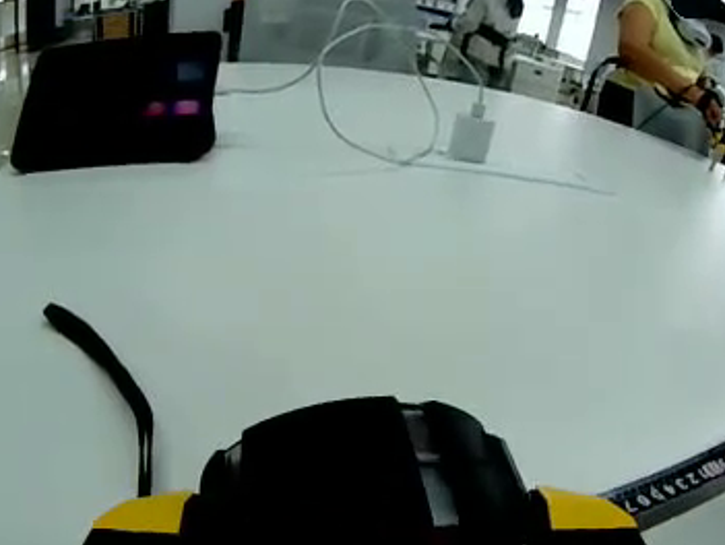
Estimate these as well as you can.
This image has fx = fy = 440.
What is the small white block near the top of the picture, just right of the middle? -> It looks like a white charger plug with a cable attached.
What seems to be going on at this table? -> Unclear; the gripper is over a mostly empty table
Is the spot at (697, 287) in front of the spot at (75, 424), as seen from the camera? -> nope
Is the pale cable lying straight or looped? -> Looped
What is the depth value of the point at (360, 519) in millimeters? -> approx. 72 millimetres
